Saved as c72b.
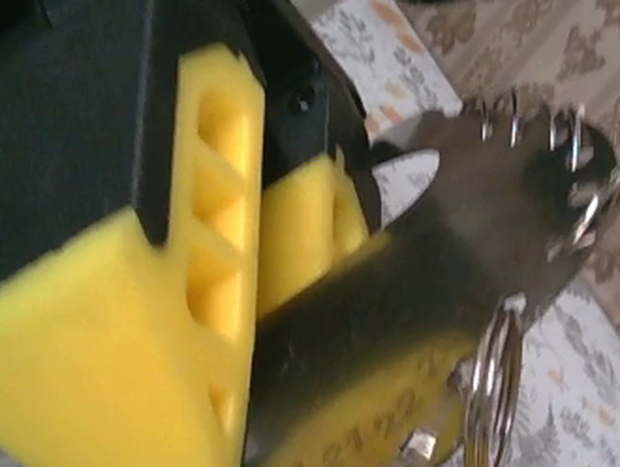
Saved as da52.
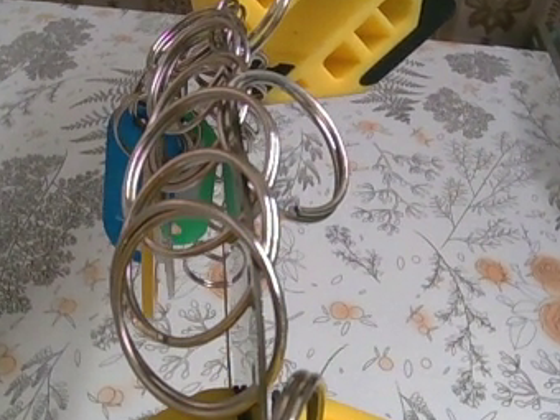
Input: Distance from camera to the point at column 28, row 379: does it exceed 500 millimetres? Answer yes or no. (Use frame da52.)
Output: No
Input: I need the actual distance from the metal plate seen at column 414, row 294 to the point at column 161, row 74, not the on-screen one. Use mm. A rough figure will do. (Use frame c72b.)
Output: 42
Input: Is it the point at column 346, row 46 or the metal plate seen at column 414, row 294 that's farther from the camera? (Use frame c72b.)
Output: point at column 346, row 46
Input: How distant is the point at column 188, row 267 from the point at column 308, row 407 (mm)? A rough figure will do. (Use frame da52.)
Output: 323
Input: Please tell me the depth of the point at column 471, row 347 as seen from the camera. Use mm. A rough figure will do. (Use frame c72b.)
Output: 87
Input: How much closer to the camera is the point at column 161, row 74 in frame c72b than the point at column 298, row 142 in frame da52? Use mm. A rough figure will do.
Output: 419
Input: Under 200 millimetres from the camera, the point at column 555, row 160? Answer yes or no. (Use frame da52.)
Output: No
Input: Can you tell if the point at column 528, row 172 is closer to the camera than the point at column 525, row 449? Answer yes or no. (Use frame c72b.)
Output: Yes
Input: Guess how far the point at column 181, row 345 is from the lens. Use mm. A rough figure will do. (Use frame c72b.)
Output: 84
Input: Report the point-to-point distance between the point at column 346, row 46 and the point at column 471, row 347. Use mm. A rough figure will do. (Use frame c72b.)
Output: 542
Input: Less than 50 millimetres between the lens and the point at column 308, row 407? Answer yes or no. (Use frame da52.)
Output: No
